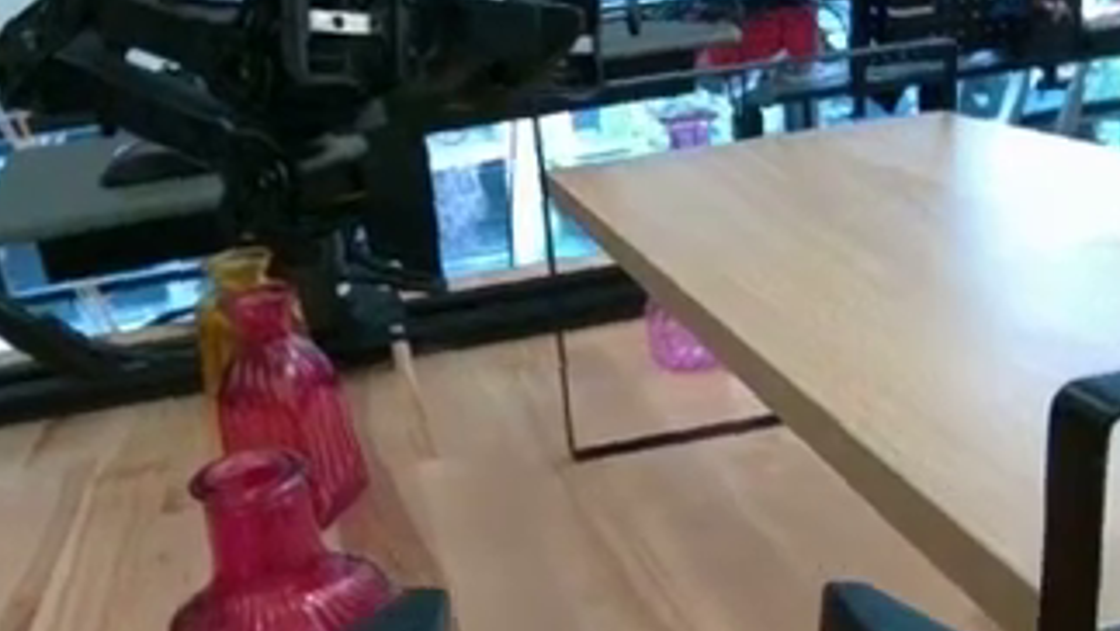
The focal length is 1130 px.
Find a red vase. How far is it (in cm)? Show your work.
Location: (286, 414)
Edge pixels: (225, 427), (336, 390)
Size in pixels = √((336 - 225)² + (427 - 390)²) = 117 px
True size ≈ 5.4 cm
Distance from the camera = focal length × true size / size in pixels = 1130 × 5.4 / 117 = 52.2 cm
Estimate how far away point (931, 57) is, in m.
2.37
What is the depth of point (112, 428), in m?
0.69
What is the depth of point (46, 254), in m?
1.03
